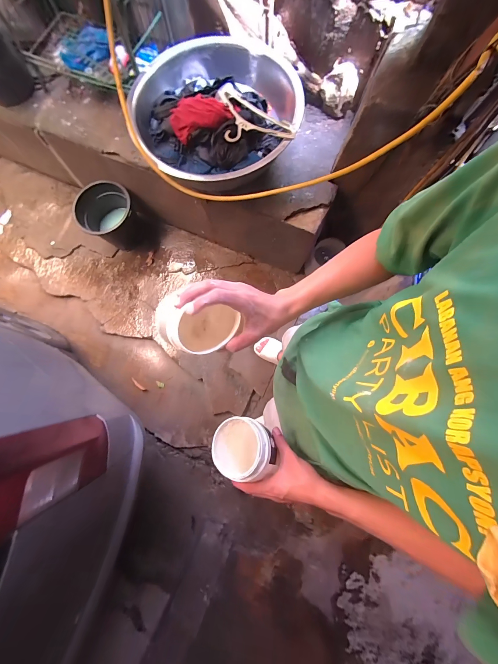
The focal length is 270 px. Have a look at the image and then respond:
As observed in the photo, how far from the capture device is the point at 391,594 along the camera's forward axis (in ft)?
3.90

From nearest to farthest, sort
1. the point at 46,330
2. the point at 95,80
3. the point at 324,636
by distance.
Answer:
the point at 95,80, the point at 324,636, the point at 46,330

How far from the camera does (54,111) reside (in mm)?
1045

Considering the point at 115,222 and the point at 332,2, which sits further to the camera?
the point at 115,222

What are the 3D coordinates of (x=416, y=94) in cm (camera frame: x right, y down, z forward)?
(46.6, -66.9, 71.7)

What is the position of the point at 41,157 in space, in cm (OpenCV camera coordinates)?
(-109.0, -91.9, 132.9)

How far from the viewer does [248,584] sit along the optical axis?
3.935 feet

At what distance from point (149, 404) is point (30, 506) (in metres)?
0.85

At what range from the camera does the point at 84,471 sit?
2.246ft

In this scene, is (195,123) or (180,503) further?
(180,503)

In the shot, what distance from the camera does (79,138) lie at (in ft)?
3.44

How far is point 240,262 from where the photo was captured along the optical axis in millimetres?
1439

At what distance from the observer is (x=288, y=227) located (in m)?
1.05

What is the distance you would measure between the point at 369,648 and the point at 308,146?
204.2 centimetres

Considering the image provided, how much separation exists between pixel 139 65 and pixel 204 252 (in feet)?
2.58

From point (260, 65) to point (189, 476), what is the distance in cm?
175.3

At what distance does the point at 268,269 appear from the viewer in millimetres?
1407

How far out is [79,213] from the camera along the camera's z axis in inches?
47.65

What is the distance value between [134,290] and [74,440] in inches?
38.74

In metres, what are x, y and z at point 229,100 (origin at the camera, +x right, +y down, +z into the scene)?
(-0.070, -0.815, 0.886)

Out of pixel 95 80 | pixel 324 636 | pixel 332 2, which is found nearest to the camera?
pixel 332 2

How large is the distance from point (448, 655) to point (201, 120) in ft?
7.58

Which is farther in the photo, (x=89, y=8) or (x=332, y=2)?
(x=89, y=8)
